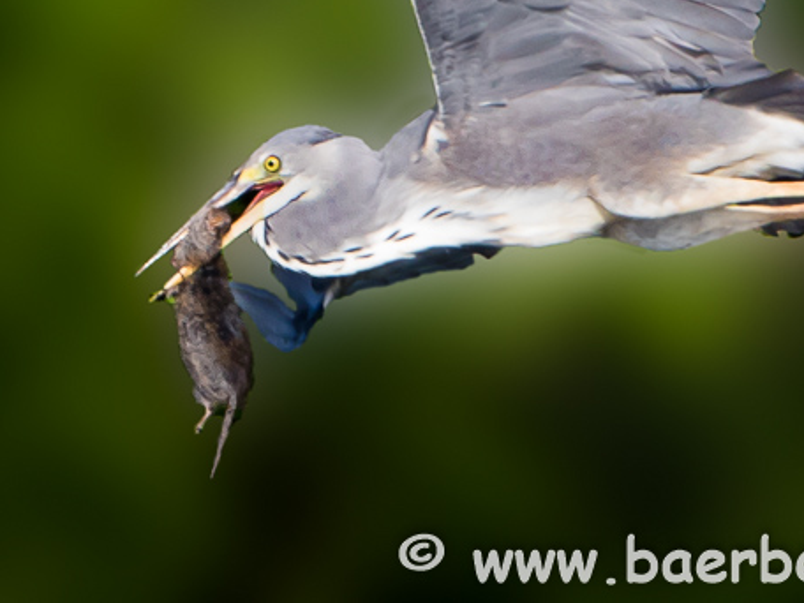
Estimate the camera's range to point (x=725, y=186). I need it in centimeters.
About 208.9 cm.
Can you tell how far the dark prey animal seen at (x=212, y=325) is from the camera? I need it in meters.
About 2.123 m.
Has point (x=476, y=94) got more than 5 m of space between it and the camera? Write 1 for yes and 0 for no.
0
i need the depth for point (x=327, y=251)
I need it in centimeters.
About 208.9 cm.
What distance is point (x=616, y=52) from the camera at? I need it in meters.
About 2.080 m.
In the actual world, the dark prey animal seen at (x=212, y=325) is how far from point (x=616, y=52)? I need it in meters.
About 0.413 m.
